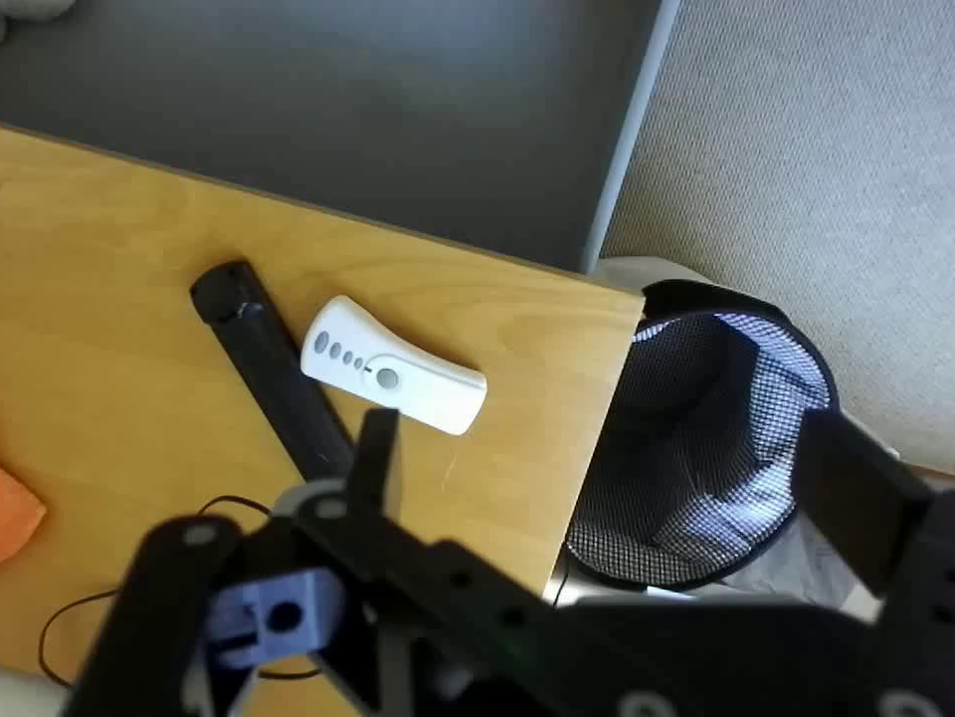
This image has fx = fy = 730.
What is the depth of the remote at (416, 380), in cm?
50.9
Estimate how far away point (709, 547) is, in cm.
102.3
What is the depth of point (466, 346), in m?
0.527
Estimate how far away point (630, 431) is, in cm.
114.2
